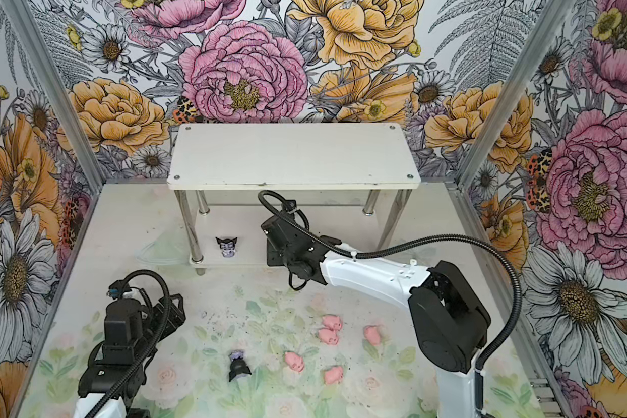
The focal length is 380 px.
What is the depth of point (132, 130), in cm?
112.1
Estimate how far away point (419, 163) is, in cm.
123.5
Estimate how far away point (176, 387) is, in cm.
83.1
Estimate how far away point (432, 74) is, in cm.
100.3
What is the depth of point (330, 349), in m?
0.892
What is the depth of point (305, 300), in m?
0.974
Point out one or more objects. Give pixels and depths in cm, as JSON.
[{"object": "black purple figure toy", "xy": [238, 366], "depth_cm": 83.8}, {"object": "purple black-eared figure toy", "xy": [228, 246], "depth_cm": 92.7}, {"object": "white two-tier shelf", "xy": [202, 159], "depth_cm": 79.6}]
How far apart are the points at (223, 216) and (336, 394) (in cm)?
53.3
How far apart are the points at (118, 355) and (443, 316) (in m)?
0.503
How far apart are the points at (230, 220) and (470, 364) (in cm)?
69.5
